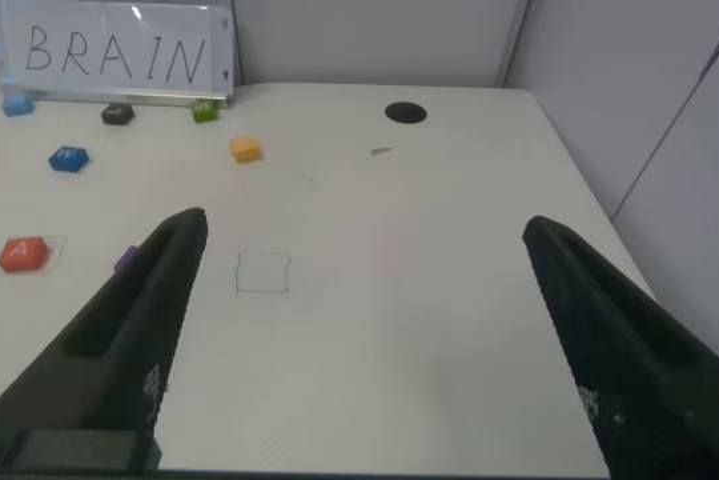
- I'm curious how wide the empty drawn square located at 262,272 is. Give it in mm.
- 47 millimeters
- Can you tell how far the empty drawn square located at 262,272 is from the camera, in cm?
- 40 centimeters
